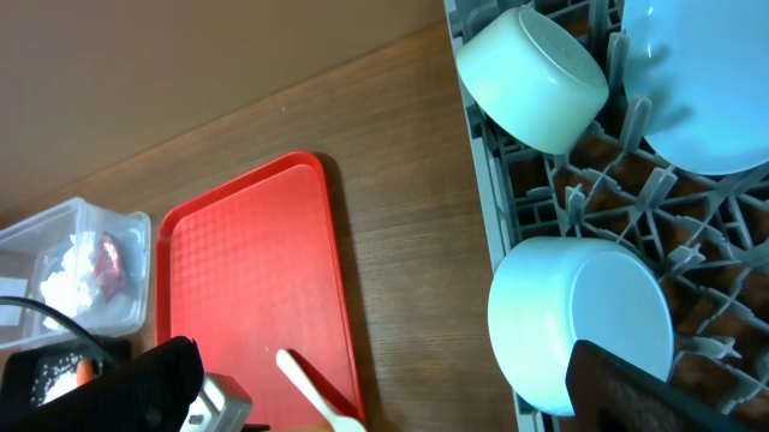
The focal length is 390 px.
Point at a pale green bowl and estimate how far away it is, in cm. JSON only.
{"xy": [528, 60], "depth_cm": 25.5}
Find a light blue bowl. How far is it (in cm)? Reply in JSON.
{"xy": [582, 318], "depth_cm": 21.0}
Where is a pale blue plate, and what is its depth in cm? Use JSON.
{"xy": [709, 83], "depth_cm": 26.5}
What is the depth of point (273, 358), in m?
0.443
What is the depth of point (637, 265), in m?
0.234
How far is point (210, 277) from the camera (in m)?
0.518
